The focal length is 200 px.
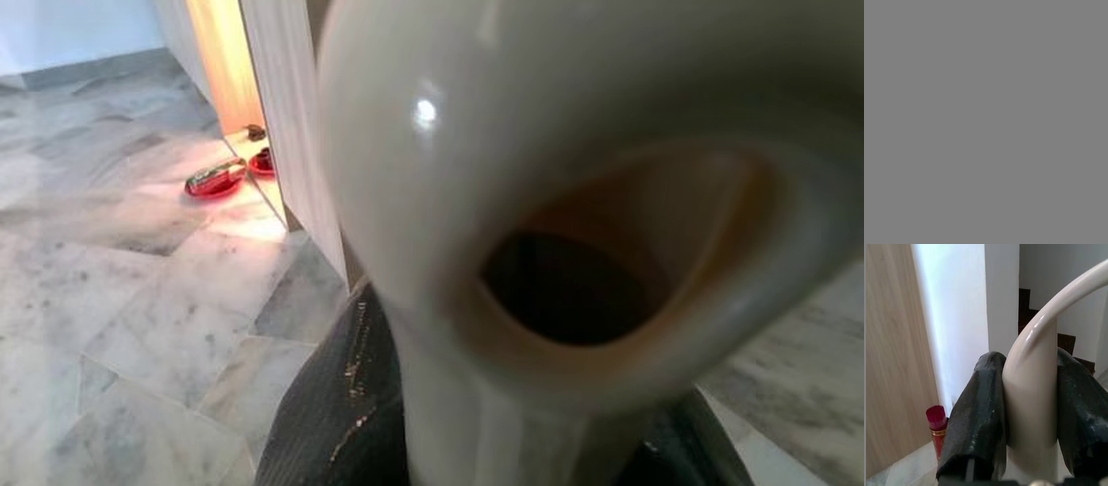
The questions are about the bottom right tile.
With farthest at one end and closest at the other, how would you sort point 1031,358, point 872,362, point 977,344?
point 872,362 → point 977,344 → point 1031,358

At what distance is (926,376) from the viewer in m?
0.999

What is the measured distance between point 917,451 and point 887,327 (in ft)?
2.088

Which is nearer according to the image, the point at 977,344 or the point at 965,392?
the point at 965,392

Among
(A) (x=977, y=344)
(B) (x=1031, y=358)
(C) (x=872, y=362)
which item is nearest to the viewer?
(B) (x=1031, y=358)

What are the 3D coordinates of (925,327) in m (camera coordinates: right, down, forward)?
(-0.272, -0.166, 0.925)

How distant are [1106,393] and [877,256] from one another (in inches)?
35.59

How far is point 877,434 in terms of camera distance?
924 millimetres

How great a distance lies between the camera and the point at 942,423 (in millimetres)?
887

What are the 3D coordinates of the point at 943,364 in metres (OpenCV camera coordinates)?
(-0.189, -0.002, 0.904)

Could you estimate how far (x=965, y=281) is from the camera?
62.2 centimetres

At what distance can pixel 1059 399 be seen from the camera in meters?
0.066

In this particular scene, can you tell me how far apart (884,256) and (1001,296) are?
0.484 m

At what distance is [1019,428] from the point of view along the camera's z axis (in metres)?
0.070

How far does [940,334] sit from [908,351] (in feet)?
0.586

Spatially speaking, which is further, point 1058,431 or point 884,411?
point 884,411

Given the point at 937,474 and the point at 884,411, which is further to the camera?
the point at 884,411

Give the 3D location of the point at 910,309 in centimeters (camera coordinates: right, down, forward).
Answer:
(-31.7, -22.8, 86.6)

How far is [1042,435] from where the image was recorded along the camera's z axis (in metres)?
0.070

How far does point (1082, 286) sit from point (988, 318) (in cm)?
55.7

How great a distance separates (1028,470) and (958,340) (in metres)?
0.700

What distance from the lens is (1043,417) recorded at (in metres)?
0.068

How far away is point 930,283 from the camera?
779mm
